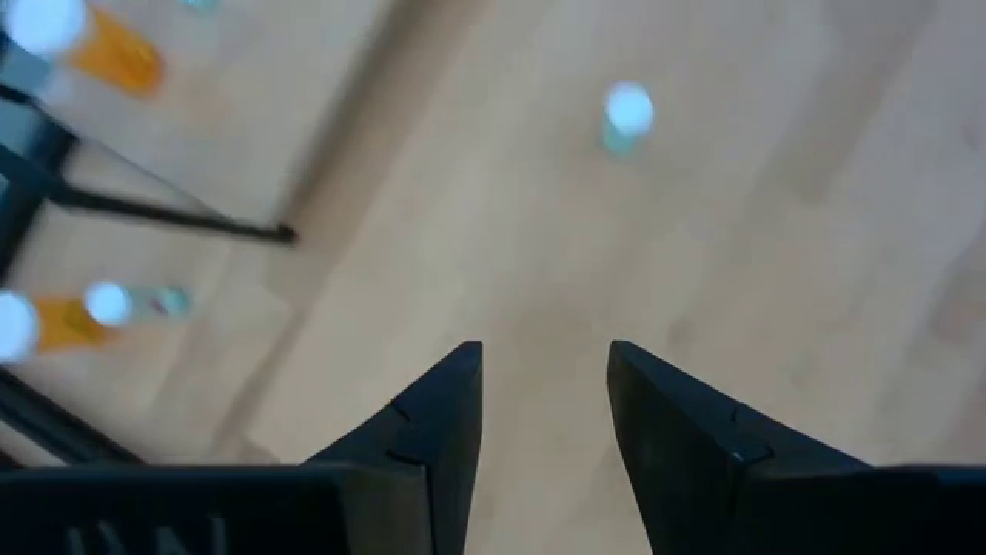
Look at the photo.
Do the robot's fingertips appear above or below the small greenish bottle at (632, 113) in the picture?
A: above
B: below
B
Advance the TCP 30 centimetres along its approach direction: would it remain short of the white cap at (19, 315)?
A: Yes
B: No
B
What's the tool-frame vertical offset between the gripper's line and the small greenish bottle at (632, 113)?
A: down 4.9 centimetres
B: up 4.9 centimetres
B
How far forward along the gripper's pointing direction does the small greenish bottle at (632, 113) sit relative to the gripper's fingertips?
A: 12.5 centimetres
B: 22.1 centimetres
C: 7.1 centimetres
B
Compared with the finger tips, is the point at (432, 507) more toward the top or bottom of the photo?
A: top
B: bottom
B
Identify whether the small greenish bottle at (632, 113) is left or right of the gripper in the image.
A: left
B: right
B
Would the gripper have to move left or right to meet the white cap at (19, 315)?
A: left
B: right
A
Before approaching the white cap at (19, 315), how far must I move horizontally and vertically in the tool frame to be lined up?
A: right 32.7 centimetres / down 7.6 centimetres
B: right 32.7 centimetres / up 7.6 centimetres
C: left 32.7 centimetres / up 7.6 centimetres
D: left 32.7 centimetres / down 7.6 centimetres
D
